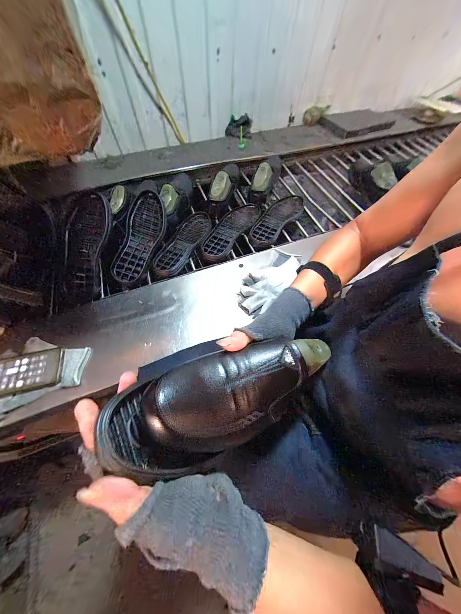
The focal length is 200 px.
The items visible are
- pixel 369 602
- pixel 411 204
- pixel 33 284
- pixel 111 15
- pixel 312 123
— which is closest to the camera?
pixel 369 602

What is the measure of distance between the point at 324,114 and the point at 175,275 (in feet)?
3.520

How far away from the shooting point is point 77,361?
422 mm

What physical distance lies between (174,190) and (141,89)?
42.2 centimetres

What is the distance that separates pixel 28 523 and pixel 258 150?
68.43 inches

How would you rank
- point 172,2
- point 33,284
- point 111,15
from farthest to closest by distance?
point 172,2, point 111,15, point 33,284

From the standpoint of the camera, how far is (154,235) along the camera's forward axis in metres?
0.605

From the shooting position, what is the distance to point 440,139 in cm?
98.9

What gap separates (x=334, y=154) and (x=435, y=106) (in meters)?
0.631

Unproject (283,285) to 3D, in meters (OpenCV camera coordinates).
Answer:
(0.135, -0.055, 0.515)

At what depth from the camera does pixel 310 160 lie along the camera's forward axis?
2.951 ft

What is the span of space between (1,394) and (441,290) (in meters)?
0.701

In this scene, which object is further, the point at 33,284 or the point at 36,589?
the point at 36,589

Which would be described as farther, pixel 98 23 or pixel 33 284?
pixel 98 23

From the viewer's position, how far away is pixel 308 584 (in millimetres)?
167

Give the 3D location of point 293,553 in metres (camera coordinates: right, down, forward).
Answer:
(0.059, 0.229, 0.188)

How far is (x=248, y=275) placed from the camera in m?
0.543

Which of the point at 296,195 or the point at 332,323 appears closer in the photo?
the point at 332,323

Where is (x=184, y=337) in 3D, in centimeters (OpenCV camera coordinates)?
(-10.5, 7.1, 46.4)

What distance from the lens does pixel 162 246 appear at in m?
0.609

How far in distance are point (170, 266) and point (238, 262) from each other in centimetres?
19.6

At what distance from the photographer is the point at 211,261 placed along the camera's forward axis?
622 mm

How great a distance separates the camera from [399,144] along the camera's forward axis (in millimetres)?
959
